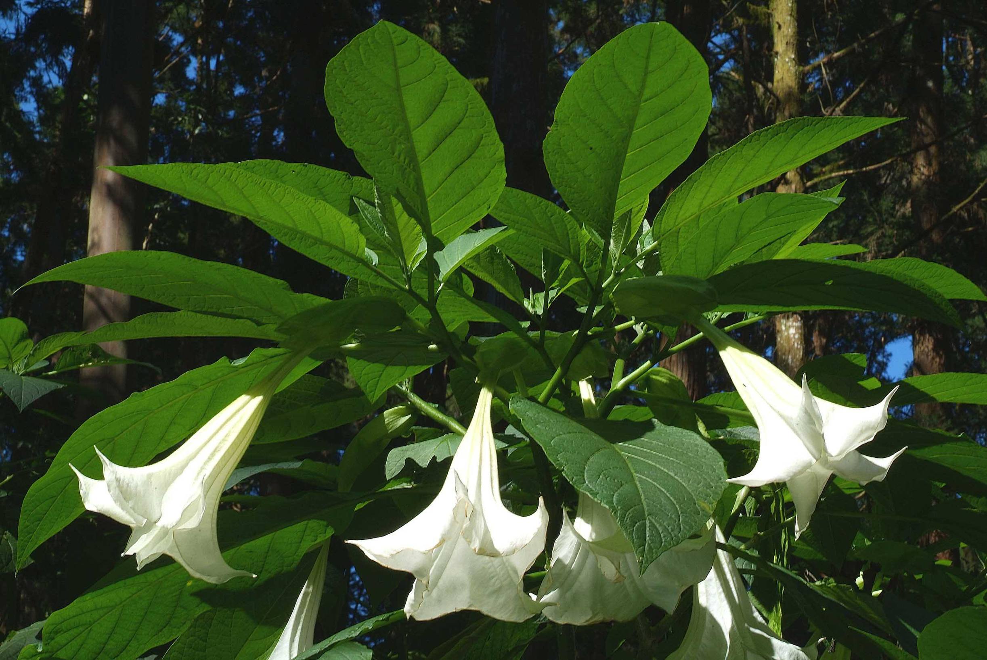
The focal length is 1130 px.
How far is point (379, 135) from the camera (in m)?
0.97
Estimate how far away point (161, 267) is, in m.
1.03
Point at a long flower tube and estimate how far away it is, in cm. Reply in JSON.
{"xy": [467, 539], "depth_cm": 86.6}
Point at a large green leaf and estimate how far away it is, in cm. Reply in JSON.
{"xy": [138, 437], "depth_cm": 108.6}
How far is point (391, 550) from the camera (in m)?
0.86
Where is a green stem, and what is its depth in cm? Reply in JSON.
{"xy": [432, 411], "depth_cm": 120.9}
